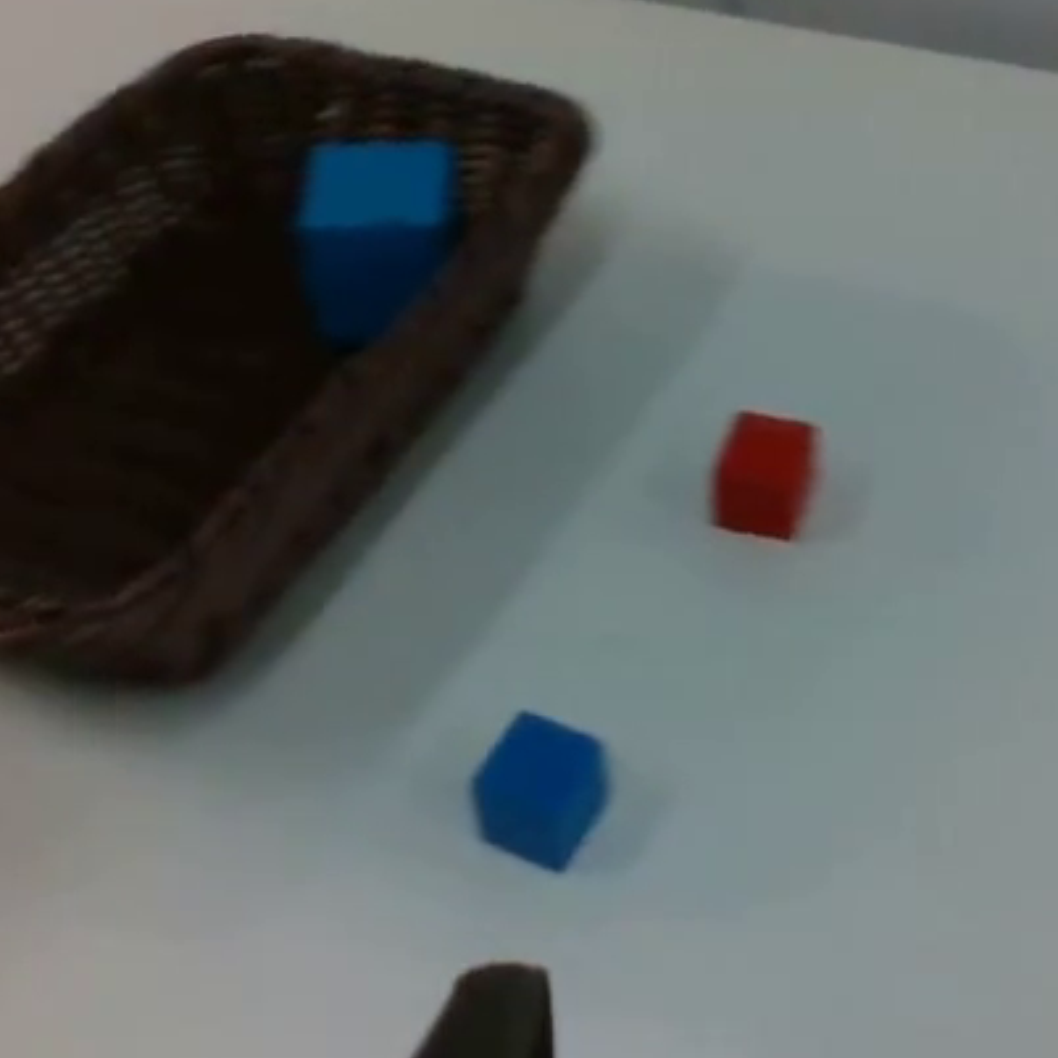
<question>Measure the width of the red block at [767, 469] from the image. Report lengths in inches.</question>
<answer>1.4in.</answer>
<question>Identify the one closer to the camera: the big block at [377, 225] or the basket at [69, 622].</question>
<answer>The basket.</answer>
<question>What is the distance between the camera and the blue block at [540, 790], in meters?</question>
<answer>0.458m.</answer>
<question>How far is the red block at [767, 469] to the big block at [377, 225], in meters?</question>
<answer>0.166m.</answer>
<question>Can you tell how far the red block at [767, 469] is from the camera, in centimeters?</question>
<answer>54.1cm.</answer>
